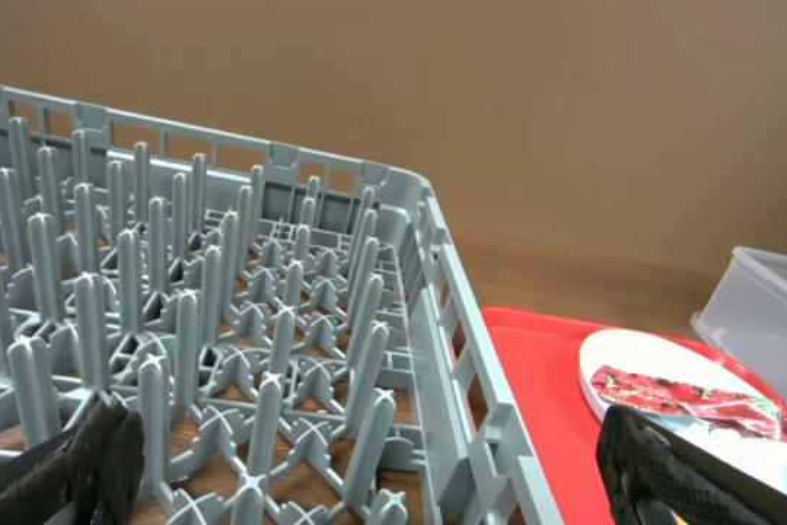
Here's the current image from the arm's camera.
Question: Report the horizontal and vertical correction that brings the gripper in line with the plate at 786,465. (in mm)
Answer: 308 mm right and 215 mm down to line up with the plate at 786,465.

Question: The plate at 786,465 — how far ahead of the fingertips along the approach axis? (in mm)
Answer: 176 mm from the fingertips.

